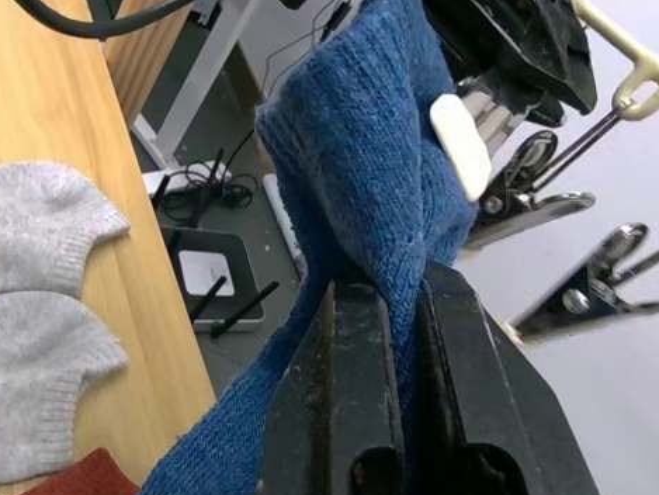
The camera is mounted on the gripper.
What is the depth value of the point at <35, 270>? (Unit: centimetres) 27.9 cm.
For the point at <470, 367> and the point at <134, 301>, which is farther from the camera? The point at <134, 301>.
How far from the camera would you say the point at <245, 395> is? (Unit: centimetres) 9.5 cm.
How far is it from the point at <134, 301> over to the point at <245, 395>? (Unit: centimetres) 23.2 cm.
